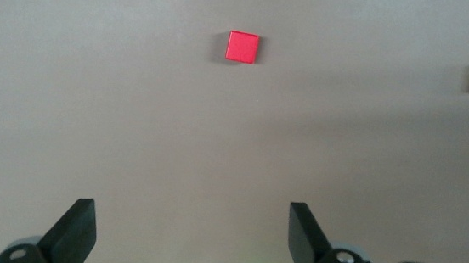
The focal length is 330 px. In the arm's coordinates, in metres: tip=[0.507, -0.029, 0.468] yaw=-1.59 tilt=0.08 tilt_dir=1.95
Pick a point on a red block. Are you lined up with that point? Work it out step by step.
Red block: at (241, 49)
Where the gripper would land: (225, 100)
Error right in the picture ≈ 0.032 m
Error up in the picture ≈ 0.096 m
Picture right, in the arm's axes = (cos(yaw), sin(yaw)) = (cos(-1.59), sin(-1.59)) = (-0.019, -1.000)
Picture up, in the arm's axes = (-sin(yaw), cos(yaw)) = (1.000, -0.019)
Move = error right × picture right + error up × picture up = 0.032 × (-0.019, -1.000) + 0.096 × (1.000, -0.019) = (0.095, -0.034) m
Target = tip + move = (0.507, -0.029) + (0.095, -0.034) = (0.602, -0.063) m
Distance to move = √(0.095² + (-0.034)²) = 0.101 m
Lined up (within 0.02 m)? 0.101 ≥ 0.02, so no
